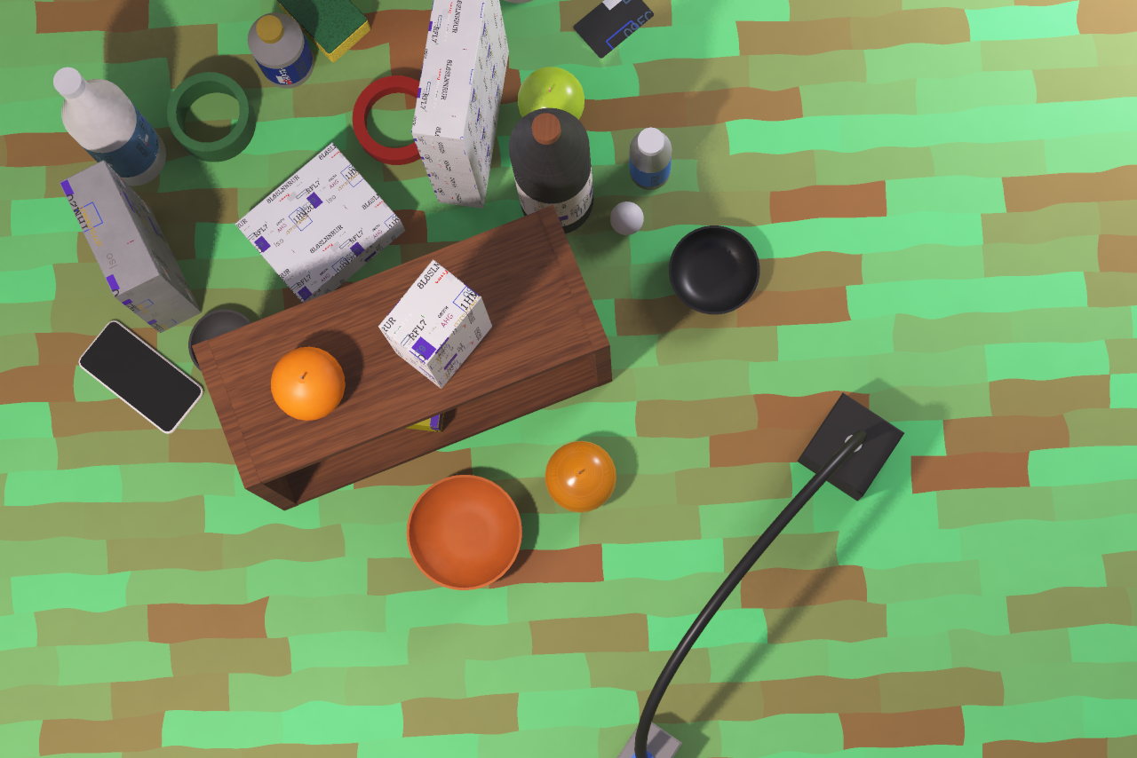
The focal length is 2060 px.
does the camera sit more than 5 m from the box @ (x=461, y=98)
no
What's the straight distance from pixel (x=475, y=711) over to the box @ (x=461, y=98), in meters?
0.71
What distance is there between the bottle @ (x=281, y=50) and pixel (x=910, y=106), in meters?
0.75
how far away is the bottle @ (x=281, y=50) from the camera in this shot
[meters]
2.39
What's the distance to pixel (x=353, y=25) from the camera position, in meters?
2.46
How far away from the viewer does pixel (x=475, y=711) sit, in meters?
2.37
